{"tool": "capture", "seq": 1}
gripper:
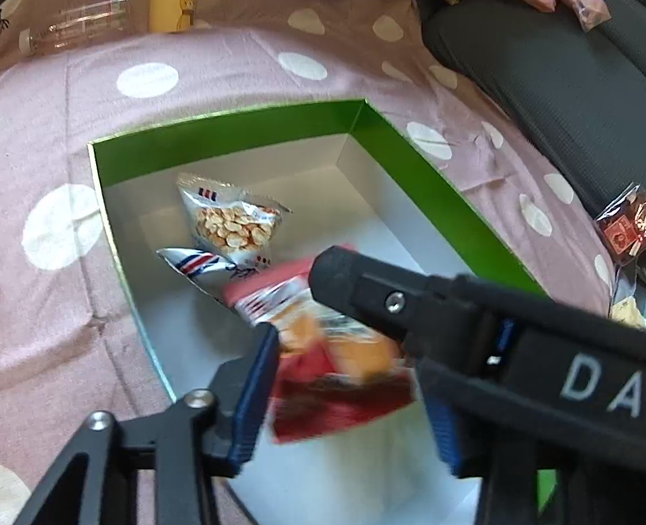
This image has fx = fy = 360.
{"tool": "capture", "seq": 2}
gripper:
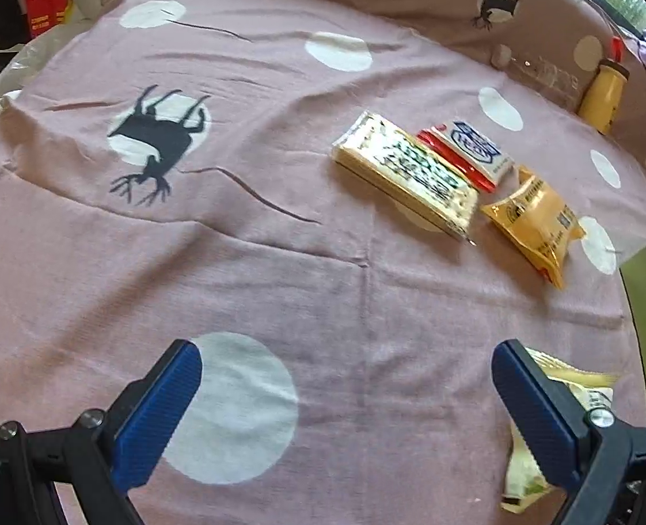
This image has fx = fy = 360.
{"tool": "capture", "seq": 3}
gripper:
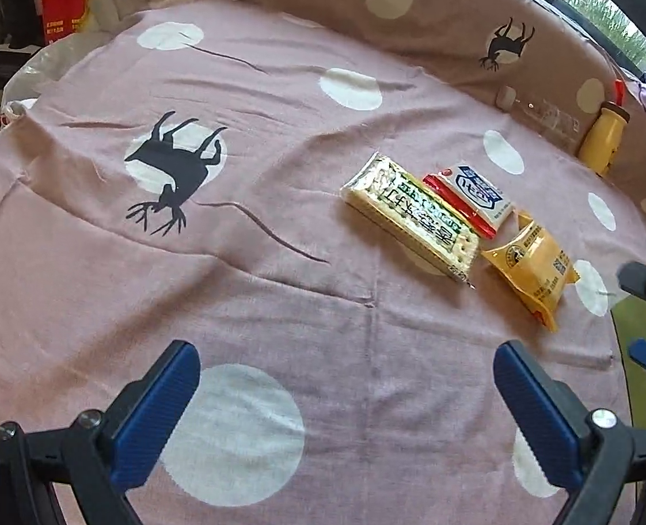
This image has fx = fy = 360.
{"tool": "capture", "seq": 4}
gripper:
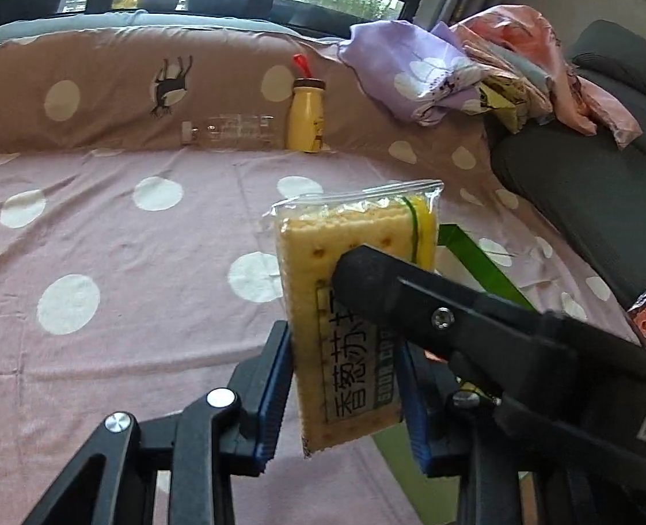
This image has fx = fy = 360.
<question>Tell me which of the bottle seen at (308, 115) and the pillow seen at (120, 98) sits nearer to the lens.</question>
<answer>pillow</answer>
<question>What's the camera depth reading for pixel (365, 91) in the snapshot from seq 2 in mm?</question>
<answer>282</answer>
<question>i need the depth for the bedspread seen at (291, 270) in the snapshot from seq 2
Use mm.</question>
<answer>190</answer>
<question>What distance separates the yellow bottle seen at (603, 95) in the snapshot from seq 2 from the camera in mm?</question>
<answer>421</answer>
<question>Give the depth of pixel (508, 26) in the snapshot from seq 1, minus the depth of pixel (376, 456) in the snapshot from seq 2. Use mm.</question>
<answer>400</answer>
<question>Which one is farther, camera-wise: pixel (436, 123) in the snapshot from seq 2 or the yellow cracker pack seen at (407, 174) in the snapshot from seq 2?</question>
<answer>pixel (436, 123) in the snapshot from seq 2</answer>
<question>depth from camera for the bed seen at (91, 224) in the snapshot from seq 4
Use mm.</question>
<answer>350</answer>
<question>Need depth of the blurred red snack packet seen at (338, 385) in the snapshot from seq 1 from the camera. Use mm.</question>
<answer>131</answer>
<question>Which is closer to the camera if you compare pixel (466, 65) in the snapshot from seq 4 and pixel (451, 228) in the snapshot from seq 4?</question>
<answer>pixel (451, 228) in the snapshot from seq 4</answer>
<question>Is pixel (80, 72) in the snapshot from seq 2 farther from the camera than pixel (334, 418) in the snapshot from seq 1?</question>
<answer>Yes.</answer>
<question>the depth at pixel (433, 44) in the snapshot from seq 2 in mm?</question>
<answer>388</answer>
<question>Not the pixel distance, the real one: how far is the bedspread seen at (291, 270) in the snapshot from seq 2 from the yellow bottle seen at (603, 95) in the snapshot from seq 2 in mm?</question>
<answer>630</answer>
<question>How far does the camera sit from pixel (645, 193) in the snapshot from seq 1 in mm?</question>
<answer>412</answer>
